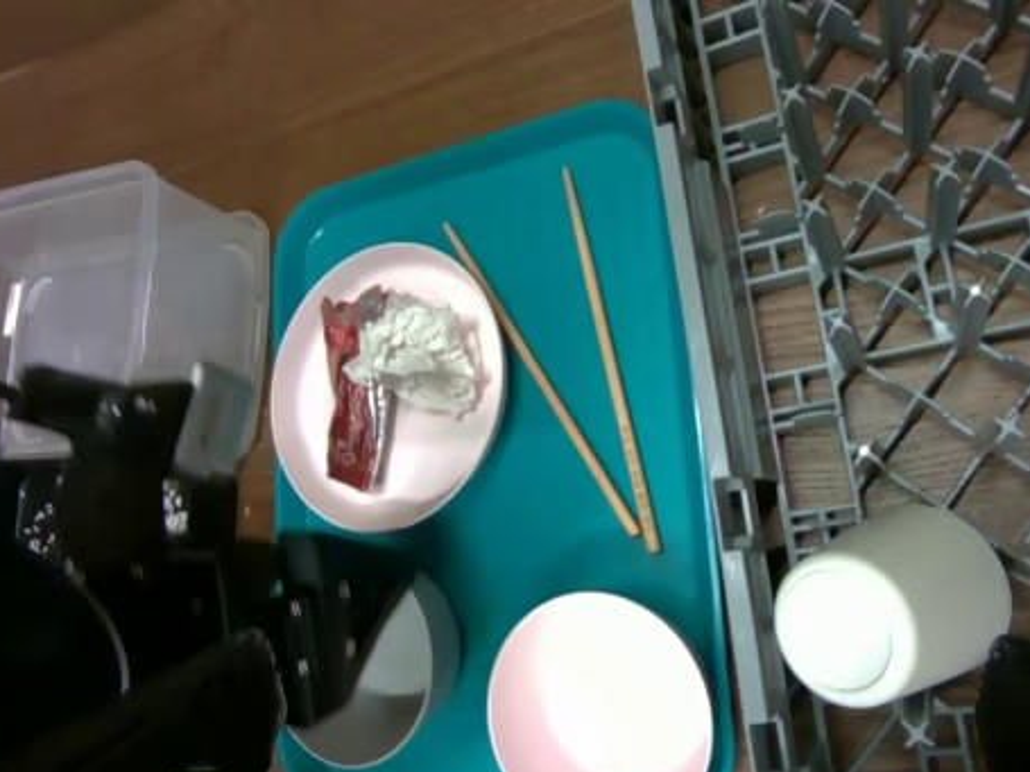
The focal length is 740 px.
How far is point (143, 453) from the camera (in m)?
0.248
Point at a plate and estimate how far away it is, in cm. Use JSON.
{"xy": [438, 449], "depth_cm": 46.4}
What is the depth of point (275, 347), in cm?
52.6
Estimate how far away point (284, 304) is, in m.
0.527
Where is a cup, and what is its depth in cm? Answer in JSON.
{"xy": [890, 614], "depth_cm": 25.5}
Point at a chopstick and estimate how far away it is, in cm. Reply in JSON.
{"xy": [503, 315], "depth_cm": 46.0}
